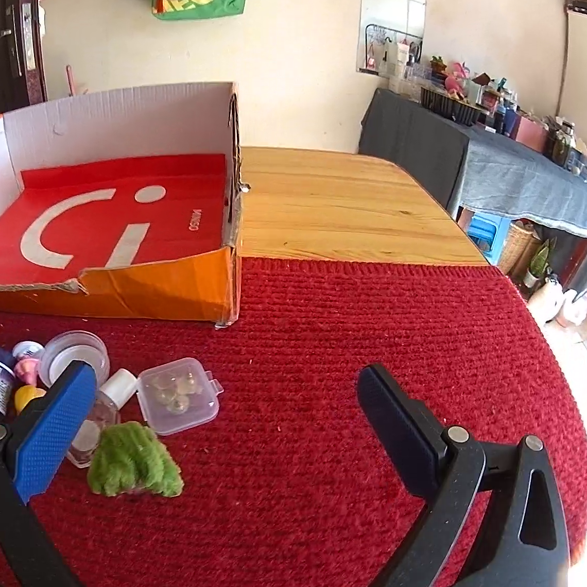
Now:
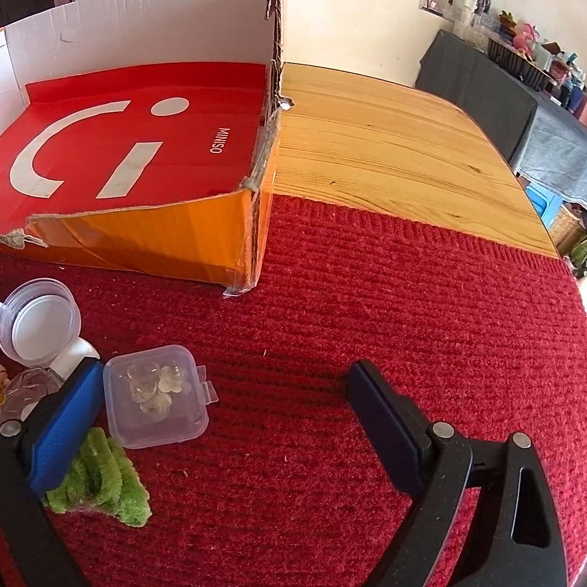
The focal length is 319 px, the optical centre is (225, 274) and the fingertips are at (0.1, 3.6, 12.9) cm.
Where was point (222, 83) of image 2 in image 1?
[191, 172]
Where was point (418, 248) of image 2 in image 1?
[356, 279]
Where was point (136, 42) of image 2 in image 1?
[117, 137]
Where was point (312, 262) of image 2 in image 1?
[276, 300]
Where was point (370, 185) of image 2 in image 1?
[316, 241]
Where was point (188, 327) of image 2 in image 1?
[192, 351]
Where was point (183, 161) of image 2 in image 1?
[169, 237]
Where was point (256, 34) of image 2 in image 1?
[216, 129]
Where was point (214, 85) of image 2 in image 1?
[185, 174]
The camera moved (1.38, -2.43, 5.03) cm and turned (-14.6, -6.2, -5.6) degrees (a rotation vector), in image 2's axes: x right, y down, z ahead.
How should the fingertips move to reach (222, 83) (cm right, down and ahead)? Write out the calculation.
In image 1: (191, 172)
Lens distortion: too large to triangulate
Depth by eye ≈ 24.0 cm
Right of the camera ≈ -0.2 cm
Down from the camera ≈ -16.5 cm
Offset = (right, down, depth) − fingertips = (-0.2, -16.5, 24.0) − (0.1, 3.6, 12.9) = (-0.3, -20.1, 11.1) cm
Between the fingers? no
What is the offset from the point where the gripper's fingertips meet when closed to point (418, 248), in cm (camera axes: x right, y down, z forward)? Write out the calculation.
In image 1: (356, 279)
Lens distortion: too large to triangulate
Depth by eye ≈ 14.6 cm
Right of the camera ≈ 10.2 cm
Down from the camera ≈ -1.4 cm
Offset = (right, down, depth) − fingertips = (10.2, -1.4, 14.6) − (0.1, 3.6, 12.9) = (10.1, -5.0, 1.7) cm
Between the fingers? no
